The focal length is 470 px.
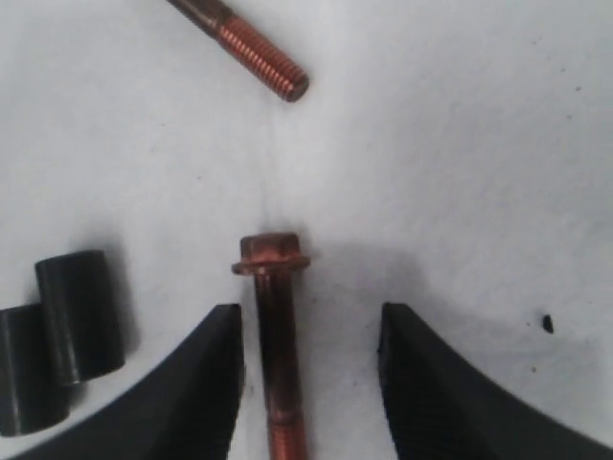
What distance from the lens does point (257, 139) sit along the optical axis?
5.46 inches

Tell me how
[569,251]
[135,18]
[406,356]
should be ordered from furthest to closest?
[135,18] > [569,251] > [406,356]

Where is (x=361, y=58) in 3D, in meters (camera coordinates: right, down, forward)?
(0.015, -0.043, 0.134)

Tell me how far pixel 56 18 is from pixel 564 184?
15.8 centimetres

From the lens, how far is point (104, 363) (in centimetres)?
13.3

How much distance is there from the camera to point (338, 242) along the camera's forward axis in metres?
0.134

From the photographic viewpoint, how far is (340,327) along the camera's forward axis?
0.133 metres

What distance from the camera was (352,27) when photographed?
13.5cm

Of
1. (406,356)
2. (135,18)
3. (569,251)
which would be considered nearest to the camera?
(406,356)

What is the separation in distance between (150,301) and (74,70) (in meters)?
0.076

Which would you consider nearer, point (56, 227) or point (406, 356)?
point (406, 356)

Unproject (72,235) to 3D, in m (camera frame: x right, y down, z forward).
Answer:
(-0.073, 0.008, 0.147)

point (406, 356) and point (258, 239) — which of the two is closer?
point (406, 356)

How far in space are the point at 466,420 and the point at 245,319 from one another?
7.9 centimetres

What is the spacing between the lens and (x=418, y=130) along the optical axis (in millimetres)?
131

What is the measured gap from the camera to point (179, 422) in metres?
0.069

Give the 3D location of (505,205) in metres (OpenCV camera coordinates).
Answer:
(0.053, -0.001, 0.126)

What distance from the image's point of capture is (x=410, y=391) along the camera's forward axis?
0.093 m

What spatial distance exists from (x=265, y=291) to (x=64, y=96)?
90mm

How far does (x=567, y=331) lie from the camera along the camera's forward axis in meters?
0.123

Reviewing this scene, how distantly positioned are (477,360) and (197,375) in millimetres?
78

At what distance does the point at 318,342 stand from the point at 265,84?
0.075 meters
